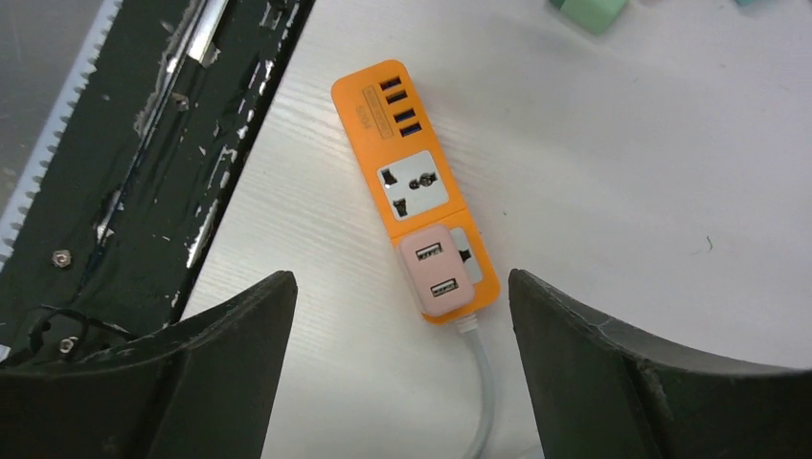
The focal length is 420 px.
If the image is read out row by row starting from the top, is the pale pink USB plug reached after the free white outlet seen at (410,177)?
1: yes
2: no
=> 1: yes
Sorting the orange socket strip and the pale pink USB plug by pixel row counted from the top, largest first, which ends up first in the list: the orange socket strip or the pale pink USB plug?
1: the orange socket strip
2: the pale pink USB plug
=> 2: the pale pink USB plug
